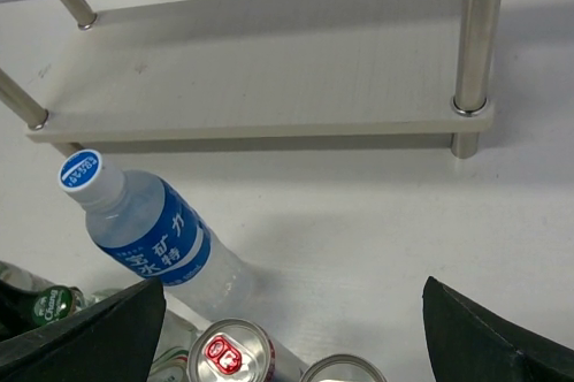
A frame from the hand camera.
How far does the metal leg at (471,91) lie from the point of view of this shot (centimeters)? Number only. 36.2
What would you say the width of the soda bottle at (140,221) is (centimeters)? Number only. 5.9
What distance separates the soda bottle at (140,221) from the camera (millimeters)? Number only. 281
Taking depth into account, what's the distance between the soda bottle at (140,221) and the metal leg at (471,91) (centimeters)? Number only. 27.1
